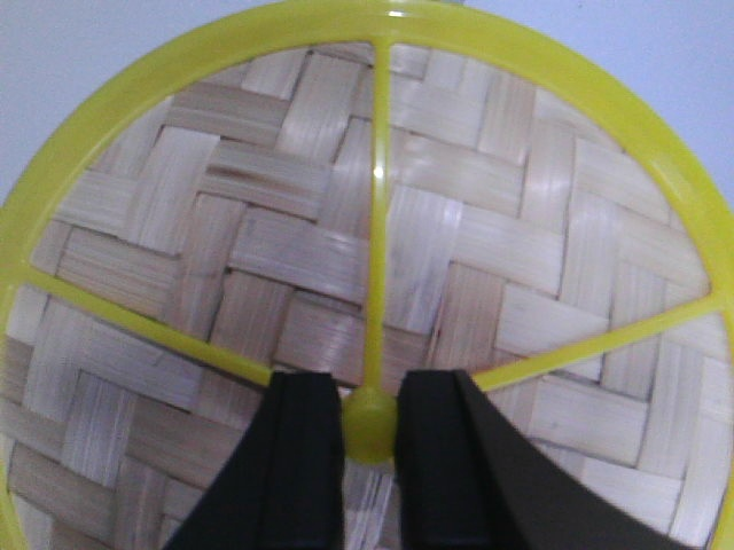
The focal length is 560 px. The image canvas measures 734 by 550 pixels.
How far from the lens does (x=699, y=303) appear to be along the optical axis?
13.7 centimetres

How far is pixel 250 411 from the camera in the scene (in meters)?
0.123

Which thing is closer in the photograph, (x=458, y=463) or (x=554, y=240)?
(x=458, y=463)

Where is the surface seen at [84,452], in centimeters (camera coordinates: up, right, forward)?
(-4.2, -6.2, 12.7)

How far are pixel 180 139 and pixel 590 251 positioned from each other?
102mm

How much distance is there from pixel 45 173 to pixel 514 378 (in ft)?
0.399

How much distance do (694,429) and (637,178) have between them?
61 millimetres

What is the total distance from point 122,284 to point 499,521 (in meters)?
0.097

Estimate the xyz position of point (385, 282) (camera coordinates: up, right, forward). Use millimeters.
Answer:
(-5, 5, 127)

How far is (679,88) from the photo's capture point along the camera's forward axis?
0.381 meters

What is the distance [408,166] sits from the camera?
13.2 centimetres

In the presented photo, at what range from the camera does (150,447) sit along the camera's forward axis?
4.86 inches

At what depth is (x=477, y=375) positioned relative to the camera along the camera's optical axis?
124 mm

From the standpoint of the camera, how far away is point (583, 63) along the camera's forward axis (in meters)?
0.144

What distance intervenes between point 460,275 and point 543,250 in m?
0.021

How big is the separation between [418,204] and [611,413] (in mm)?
64

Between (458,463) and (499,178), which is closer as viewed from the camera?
(458,463)

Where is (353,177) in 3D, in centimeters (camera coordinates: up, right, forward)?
(2.0, -0.2, 13.1)

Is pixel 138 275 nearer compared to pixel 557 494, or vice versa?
pixel 557 494

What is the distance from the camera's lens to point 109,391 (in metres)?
0.127

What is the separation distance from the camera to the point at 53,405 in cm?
13.0
